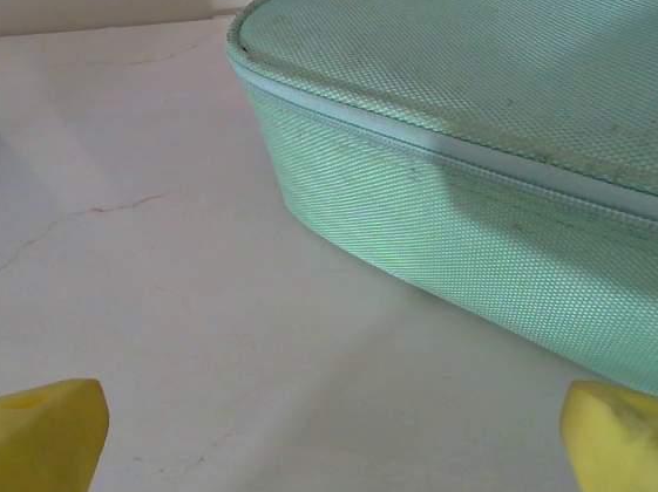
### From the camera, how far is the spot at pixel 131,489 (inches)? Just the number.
6.5

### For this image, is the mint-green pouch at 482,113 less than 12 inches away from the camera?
yep

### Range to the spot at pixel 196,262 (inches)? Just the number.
9.0

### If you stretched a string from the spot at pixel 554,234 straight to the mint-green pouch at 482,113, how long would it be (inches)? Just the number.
1.6

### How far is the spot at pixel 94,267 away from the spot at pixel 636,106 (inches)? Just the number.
9.4

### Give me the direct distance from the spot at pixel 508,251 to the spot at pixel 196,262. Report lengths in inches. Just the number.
5.8

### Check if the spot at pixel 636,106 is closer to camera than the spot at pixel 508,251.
yep

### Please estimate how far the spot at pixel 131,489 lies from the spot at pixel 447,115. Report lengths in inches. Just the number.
6.5

